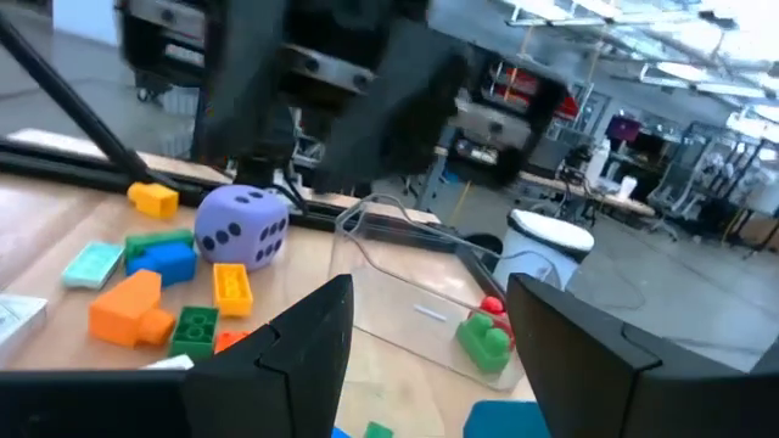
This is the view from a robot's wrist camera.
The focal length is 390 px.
The left/right displacement of the purple die at x=241, y=220 relative to the tool tip is 18 cm left.
